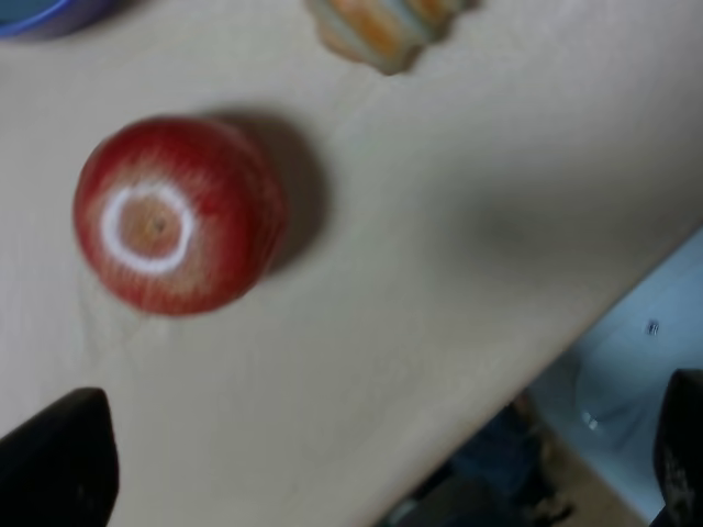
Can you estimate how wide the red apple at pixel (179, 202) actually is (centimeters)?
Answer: Maybe 7.5 centimeters.
